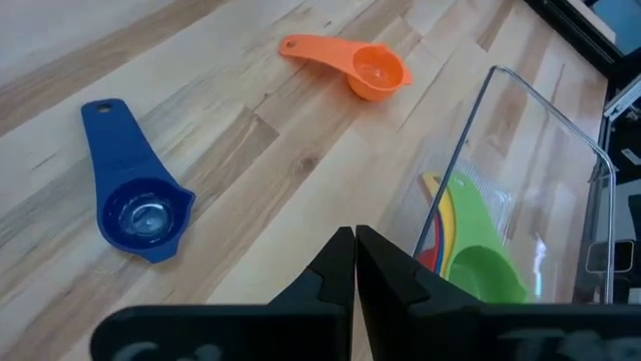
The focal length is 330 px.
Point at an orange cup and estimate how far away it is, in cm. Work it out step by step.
Pixel: (375, 69)
Edges: (305, 35), (401, 85)
Size in pixels = √((401 - 305)² + (85 - 35)²) = 108 px
Real size ≈ 11.2 cm
Distance = focal length × real size / size in pixels = 330 × 11.2 / 108 = 34.2 cm
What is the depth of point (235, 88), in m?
0.296
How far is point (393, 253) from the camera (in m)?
0.082
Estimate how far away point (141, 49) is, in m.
0.274
